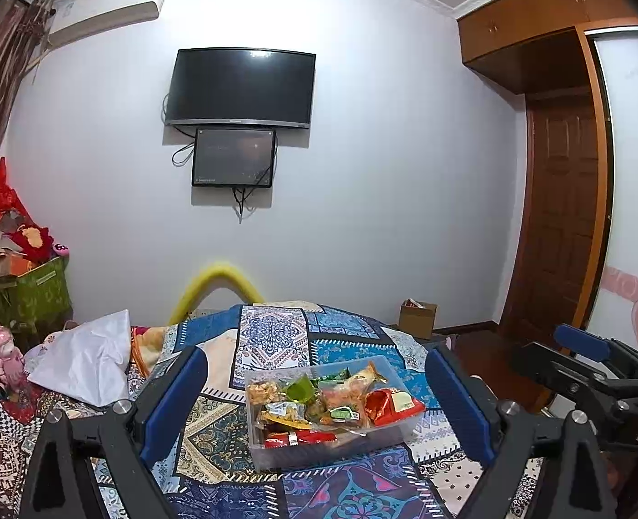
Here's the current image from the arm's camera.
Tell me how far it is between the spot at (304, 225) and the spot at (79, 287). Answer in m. 1.40
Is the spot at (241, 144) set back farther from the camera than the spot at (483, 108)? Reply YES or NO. NO
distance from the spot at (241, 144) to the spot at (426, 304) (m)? 1.28
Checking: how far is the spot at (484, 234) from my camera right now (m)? 1.81
